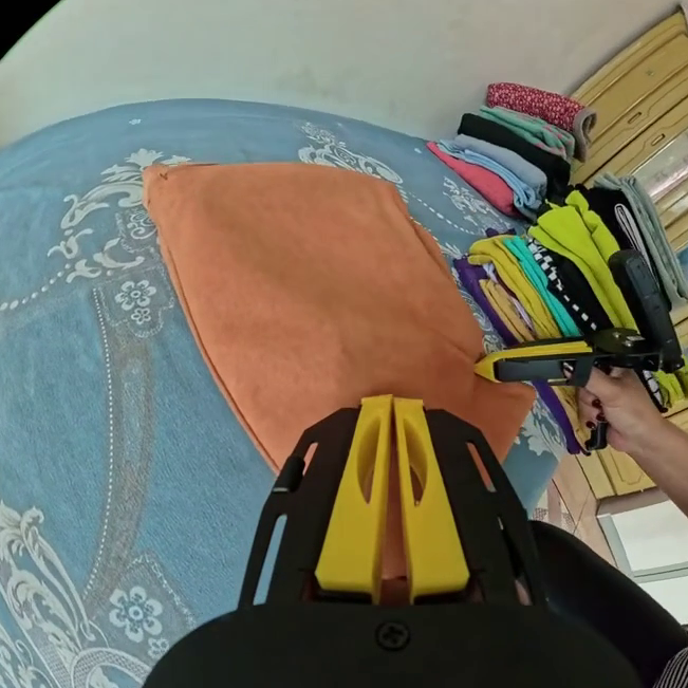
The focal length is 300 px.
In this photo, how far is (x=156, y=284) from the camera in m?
0.319

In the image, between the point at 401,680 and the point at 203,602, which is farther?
the point at 203,602

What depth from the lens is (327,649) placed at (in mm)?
35

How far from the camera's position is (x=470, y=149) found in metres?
1.024

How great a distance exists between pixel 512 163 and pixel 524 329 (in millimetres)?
853

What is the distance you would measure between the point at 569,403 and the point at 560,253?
0.914 ft

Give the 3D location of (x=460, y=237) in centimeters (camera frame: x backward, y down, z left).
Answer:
(-69.9, -27.9, -27.8)

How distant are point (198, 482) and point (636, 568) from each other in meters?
2.756

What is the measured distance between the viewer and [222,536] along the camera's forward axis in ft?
0.671

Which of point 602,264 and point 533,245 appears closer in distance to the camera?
point 602,264

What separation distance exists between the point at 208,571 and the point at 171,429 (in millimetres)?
127

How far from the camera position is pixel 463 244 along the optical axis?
676mm

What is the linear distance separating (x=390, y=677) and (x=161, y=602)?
0.821 feet

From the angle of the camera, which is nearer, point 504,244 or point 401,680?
point 401,680

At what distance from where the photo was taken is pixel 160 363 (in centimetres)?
27.2

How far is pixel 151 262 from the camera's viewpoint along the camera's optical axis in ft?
1.096

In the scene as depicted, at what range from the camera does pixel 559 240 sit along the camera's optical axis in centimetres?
44.1

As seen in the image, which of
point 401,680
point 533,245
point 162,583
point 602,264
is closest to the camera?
point 401,680

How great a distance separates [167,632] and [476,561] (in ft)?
0.870

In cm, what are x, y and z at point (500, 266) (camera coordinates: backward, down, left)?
(-52.7, -16.3, -29.5)

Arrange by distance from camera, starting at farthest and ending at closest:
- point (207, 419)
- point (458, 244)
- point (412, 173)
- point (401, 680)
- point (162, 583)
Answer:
point (412, 173), point (458, 244), point (207, 419), point (162, 583), point (401, 680)

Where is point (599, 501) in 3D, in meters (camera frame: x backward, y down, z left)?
(-1.375, 1.036, -1.816)

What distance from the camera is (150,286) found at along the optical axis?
1.033 ft
